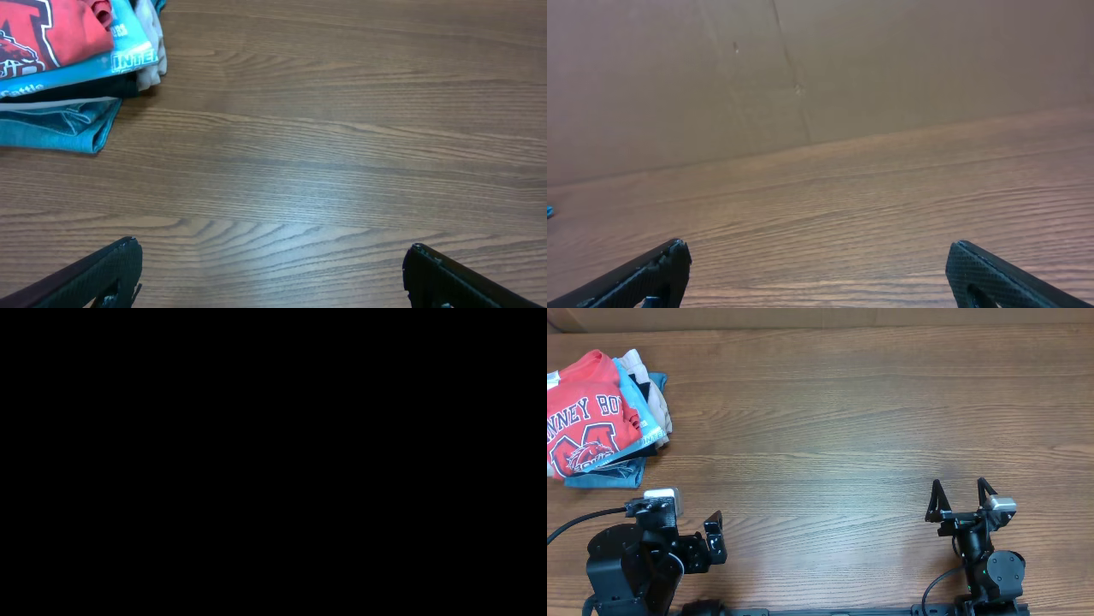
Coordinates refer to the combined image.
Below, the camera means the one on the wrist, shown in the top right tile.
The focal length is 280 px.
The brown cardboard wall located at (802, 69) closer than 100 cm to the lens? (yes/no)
yes

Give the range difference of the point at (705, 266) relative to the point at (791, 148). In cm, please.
about -28.7 cm

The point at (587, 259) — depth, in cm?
about 43.5 cm

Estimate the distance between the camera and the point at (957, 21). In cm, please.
about 51.0 cm

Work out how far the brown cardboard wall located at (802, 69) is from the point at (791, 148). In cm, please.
about 18.4 cm

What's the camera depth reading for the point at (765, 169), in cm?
about 58.7 cm

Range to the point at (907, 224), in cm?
about 35.5 cm

